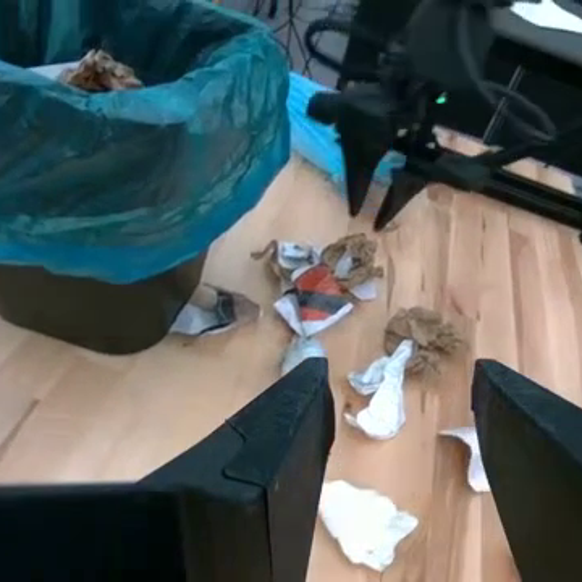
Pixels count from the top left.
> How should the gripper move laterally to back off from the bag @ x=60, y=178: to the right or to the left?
Right.
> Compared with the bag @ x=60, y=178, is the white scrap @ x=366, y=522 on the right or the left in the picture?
Right.
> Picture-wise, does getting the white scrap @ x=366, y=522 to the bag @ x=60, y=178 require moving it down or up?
Up.
